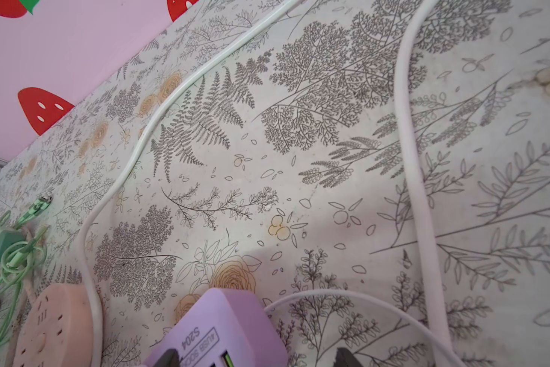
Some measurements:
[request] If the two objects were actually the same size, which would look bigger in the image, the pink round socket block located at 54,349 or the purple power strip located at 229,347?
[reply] the purple power strip
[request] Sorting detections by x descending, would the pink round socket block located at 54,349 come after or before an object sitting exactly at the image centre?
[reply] after
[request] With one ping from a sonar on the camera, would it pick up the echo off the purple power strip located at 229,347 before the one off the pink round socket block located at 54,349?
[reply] yes
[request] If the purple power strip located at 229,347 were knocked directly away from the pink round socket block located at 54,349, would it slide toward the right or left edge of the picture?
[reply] right
